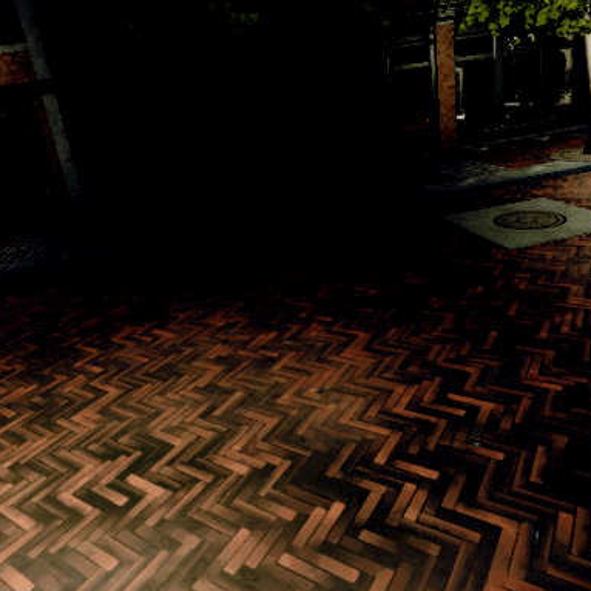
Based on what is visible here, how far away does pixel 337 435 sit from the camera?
3.87 metres

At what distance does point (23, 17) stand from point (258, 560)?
1227 centimetres

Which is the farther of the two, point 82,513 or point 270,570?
point 82,513

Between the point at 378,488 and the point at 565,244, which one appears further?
the point at 565,244

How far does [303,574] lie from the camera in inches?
113

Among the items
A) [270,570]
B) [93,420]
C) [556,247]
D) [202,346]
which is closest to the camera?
[270,570]

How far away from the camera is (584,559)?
274cm

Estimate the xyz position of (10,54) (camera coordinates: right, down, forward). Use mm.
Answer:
(-6569, -5561, 10813)

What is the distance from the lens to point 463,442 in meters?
3.63

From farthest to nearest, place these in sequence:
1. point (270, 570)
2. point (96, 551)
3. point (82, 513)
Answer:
point (82, 513)
point (96, 551)
point (270, 570)

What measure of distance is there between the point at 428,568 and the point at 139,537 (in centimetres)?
175

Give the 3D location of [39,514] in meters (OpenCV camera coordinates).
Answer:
(-1.77, 1.49, 3.57)

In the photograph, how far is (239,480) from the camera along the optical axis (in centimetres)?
359

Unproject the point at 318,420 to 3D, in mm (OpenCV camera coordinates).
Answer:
(184, 974, 4066)

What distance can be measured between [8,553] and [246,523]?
1522 millimetres

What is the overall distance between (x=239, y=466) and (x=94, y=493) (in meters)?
1.05

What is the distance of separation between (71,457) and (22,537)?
74 cm

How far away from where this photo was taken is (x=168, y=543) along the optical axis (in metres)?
3.19

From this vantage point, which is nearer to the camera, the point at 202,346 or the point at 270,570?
the point at 270,570

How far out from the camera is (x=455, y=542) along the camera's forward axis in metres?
2.93

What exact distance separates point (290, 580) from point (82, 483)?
5.91 feet

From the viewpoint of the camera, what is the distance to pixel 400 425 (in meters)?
3.88

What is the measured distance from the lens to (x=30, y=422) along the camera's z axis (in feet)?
15.2
